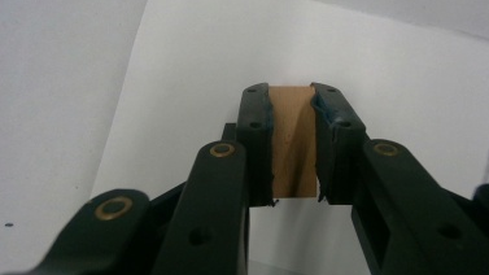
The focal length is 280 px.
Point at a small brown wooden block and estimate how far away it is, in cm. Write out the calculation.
Location: (293, 142)
Edge pixels: (291, 86), (295, 197)
Span in pixels = √((295 − 291)² + (197 − 86)²) = 111 px
True span ≈ 4.0 cm
Distance from the camera = focal length × true span ÷ span in pixels = 280 × 4.0 ÷ 111 = 10.1 cm
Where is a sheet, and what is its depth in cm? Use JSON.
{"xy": [402, 101], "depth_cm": 11.1}
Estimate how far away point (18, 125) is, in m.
0.115
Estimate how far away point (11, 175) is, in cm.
11.4
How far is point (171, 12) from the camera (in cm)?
11.5
